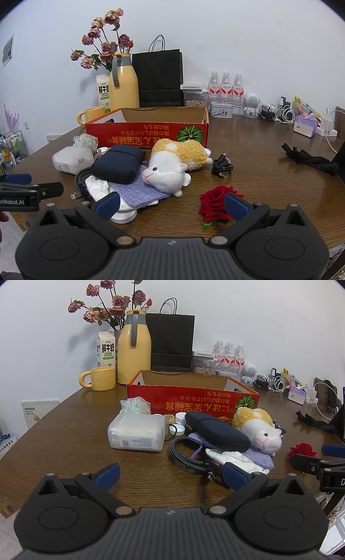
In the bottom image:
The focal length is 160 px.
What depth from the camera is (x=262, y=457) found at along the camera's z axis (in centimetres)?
21.2

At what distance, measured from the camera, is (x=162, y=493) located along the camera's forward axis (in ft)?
0.597

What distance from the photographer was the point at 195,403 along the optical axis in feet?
1.201

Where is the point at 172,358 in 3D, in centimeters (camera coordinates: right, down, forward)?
(0.5, -30.9, 71.0)

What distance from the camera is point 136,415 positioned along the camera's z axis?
0.880ft

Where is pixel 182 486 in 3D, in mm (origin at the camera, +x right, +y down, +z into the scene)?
(14, 79, 194)

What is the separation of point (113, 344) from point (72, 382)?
422 millimetres

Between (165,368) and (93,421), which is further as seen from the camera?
(165,368)

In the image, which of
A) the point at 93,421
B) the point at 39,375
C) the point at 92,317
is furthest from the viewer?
the point at 39,375

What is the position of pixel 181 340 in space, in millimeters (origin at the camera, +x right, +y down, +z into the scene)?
(47, -389, 674)

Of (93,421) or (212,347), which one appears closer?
(93,421)

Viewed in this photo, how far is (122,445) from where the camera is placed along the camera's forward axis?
238 mm

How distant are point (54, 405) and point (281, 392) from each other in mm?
1473

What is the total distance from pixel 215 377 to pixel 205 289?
57.0 centimetres

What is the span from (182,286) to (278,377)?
773 mm

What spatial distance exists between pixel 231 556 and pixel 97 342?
80.4cm

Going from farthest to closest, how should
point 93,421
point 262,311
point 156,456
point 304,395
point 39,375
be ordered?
point 39,375
point 262,311
point 304,395
point 93,421
point 156,456

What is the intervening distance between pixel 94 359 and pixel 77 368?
128 millimetres

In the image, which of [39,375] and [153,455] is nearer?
[153,455]

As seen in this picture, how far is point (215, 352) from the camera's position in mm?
795

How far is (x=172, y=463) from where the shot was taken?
0.232 metres

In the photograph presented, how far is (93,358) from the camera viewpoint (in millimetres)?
785
